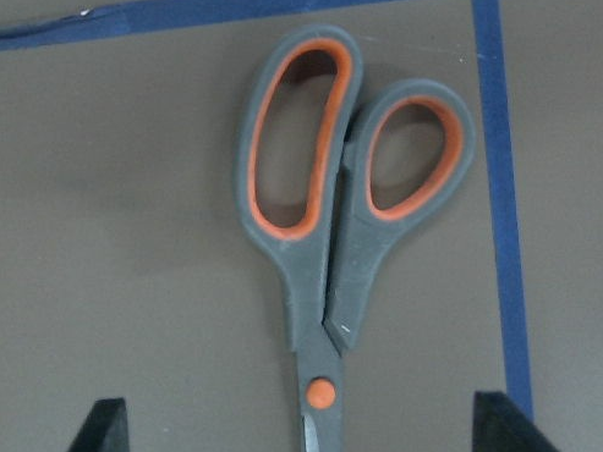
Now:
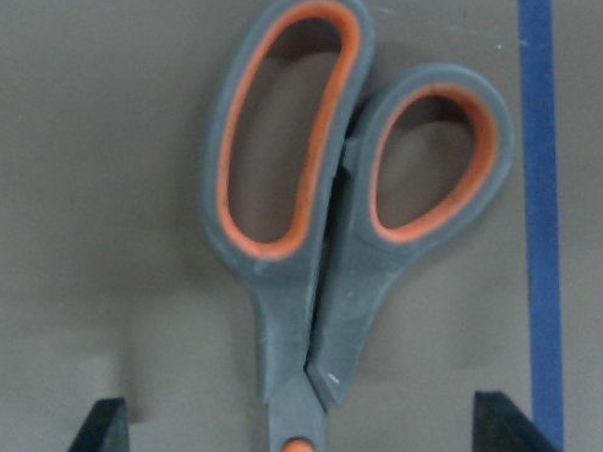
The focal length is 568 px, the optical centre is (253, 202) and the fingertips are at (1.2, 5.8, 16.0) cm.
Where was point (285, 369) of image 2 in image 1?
[307, 324]
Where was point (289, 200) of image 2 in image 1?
[303, 194]
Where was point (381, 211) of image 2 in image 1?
[375, 197]
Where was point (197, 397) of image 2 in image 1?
[238, 350]
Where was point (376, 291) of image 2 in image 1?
[374, 259]
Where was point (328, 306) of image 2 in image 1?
[338, 273]
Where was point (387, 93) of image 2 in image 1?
[374, 105]
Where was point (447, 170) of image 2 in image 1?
[425, 161]
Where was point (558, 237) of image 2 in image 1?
[516, 208]
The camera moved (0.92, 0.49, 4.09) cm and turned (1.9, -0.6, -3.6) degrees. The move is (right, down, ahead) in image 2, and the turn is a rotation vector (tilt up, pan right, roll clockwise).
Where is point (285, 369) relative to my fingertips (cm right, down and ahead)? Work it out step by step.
In image 1: (307, 324)
Lens distortion: small
Without the rotation = (307, 324) rotated by (-1.9, 0.6, 3.6) degrees = (305, 347)
Disparity in y = 347 - 369 = -22 px
Pixels from centre = 347 - 202 = 145 px
Depth = (focal length * move down - pixels from centre * move ahead) / disparity = (568 * 0.49 - 145 * 4.09) / (-22) = (278.32 - 593.05) / (-22) = -314.73 / (-22) = 14.3 cm
Right of the camera = (x - centre x) * depth / focal length = (285 - 253) * 14.3 / 568 = 0.8 cm
Down from the camera = (y - centre y) * depth / focal length = (369 - 202) * 14.3 / 568 = 4.2 cm
From the fingertips = (right, down, depth) - fingertips = (0.8, 4.2, 14.3) - (1.2, 5.8, 16.0) = (-0.4, -1.6, -1.7) cm
Between the fingers? maybe
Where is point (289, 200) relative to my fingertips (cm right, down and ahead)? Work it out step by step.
In image 1: (303, 194)
Lens distortion: small
Without the rotation = (303, 194) rotated by (-1.9, 0.6, 3.6) degrees = (309, 216)
Disparity in x = 309 - 289 = 20 px
Pixels from centre = 309 - 253 = 56 px
Depth = (focal length * move right - pixels from centre * move ahead) / disparity = (568 * 0.92 - 56 * 4.09) / 20 = (522.56 - 229.04) / 20 = 293.52 / 20 = 14.7 cm
Right of the camera = (x - centre x) * depth / focal length = (289 - 253) * 14.7 / 568 = 0.9 cm
Down from the camera = (y - centre y) * depth / focal length = (200 - 202) * 14.7 / 568 = -0.1 cm
From the fingertips = (right, down, depth) - fingertips = (0.9, -0.1, 14.7) - (1.2, 5.8, 16.0) = (-0.3, -5.9, -1.3) cm
Between the fingers? no
